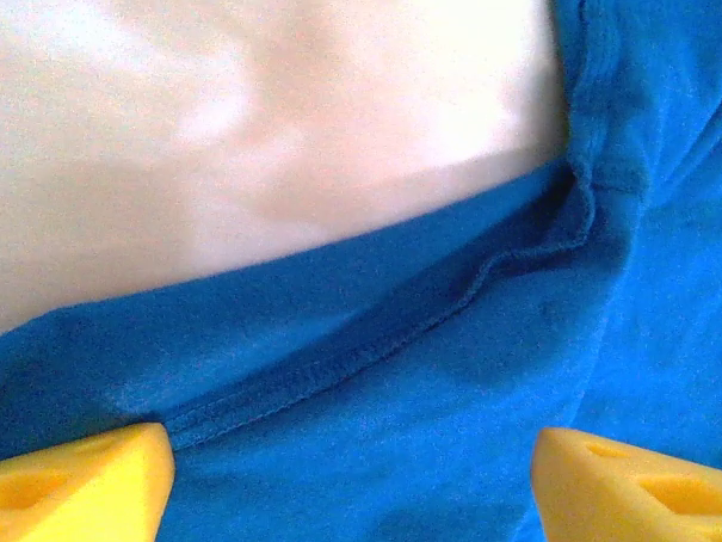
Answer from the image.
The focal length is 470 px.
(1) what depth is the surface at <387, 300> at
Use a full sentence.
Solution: From the lens, the surface at <387, 300> is about 11.1 centimetres away.
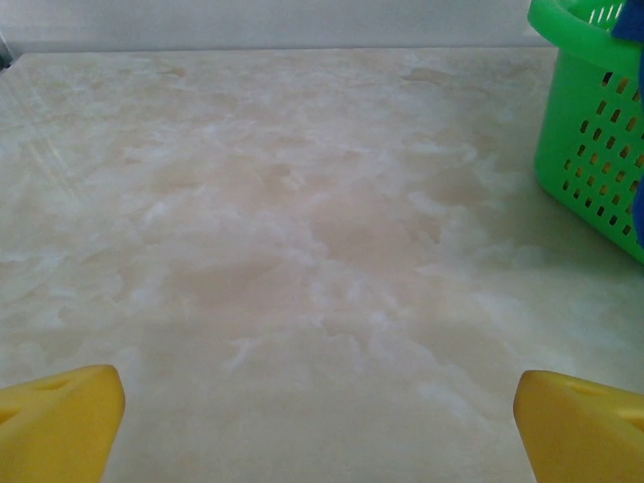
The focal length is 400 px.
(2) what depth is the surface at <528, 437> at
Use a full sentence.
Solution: From the lens, the surface at <528, 437> is about 9.0 centimetres away.
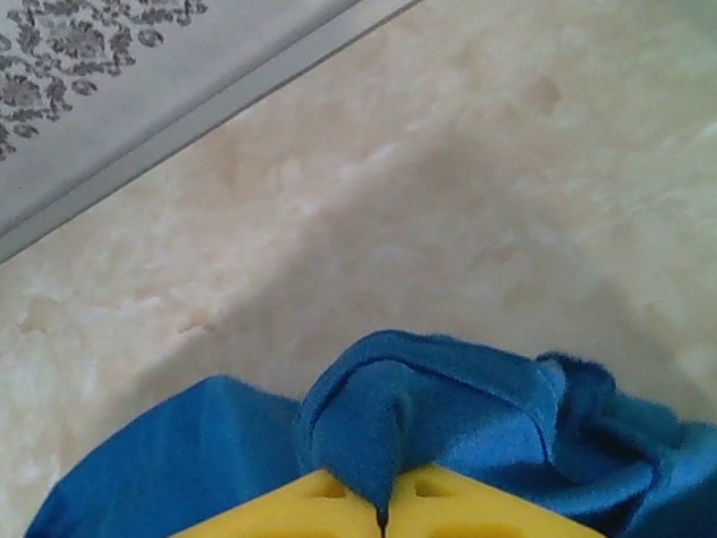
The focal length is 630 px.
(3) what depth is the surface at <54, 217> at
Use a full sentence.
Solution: From the lens, the surface at <54, 217> is about 45.8 centimetres away.
